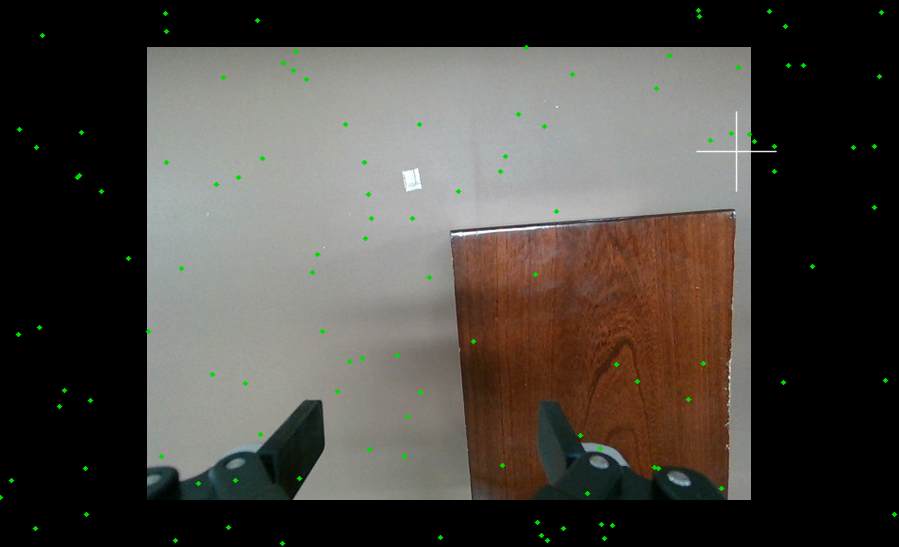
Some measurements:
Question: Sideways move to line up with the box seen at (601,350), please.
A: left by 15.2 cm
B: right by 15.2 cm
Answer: B

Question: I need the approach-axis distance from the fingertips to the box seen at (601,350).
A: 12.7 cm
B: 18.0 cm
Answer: B

